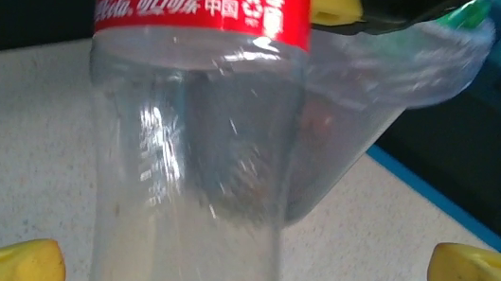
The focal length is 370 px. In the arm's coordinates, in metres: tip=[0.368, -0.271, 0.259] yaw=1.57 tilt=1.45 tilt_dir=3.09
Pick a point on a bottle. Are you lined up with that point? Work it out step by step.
Bottle: pixel (198, 57)
Spot straight below the gripper: below the image
Offset right in the image ≈ -0.027 m
Offset up in the image ≈ 0.022 m
Image right, in the arm's axes = (cos(yaw), sin(yaw)) = (cos(1.57), sin(1.57)) = (0.001, 1.000)
Image up, in the arm's axes = (-sin(yaw), cos(yaw)) = (-1.000, 0.001)
Move = offset right × image right + offset up × image up = -0.027 × (0.001, 1.000) + 0.022 × (-1.000, 0.001) = (-0.022, -0.027) m
Goal = tip + move = (0.368, -0.271) + (-0.022, -0.027) = (0.346, -0.298) m
Distance to move = √((-0.022)² + (-0.027)²) = 0.035 m
Lined up (within 0.02 m)? 0.035 ≥ 0.02, so no
